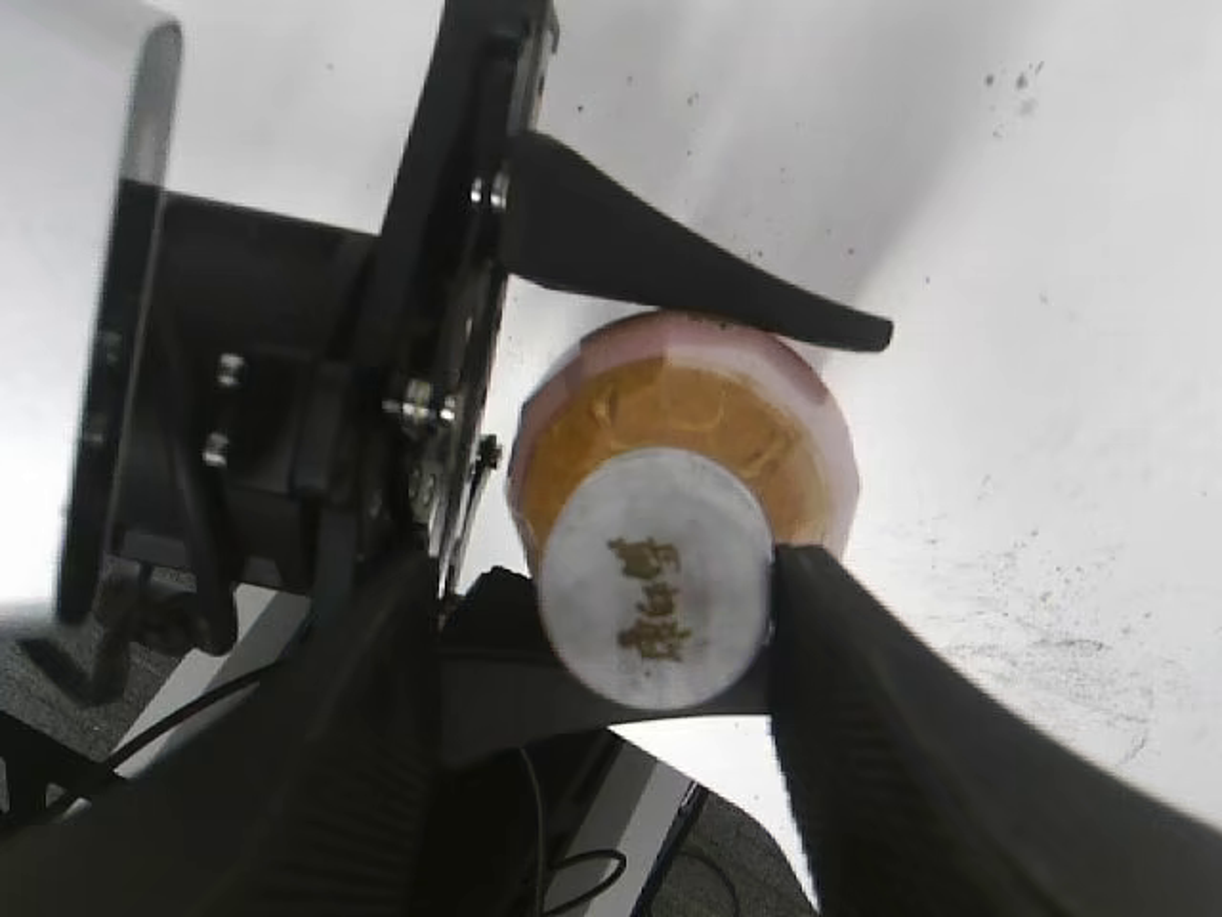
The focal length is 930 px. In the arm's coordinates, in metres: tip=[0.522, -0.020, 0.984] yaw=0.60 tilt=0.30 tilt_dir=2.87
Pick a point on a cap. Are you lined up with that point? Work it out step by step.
Cap: pixel (653, 583)
Going straight down, the gripper lands at: (606, 619)
Error right in the picture ≈ 0.006 m
Error up in the picture ≈ 0.008 m
Picture right, in the arm's axes = (cos(yaw), sin(yaw)) = (cos(0.60), sin(0.60)) = (0.825, 0.565)
Picture up, in the arm's axes = (-sin(yaw), cos(yaw)) = (-0.565, 0.825)
Move = error right × picture right + error up × picture up = 0.006 × (0.825, 0.565) + 0.008 × (-0.565, 0.825) = (0.000, 0.010) m
Goal = tip + move = (0.522, -0.020) + (0.000, 0.010) = (0.522, -0.010) m
Length of the move = √(0.000² + 0.010²) = 0.010 m
Lined up (within 0.02 m)? 0.010 < 0.02, so yes
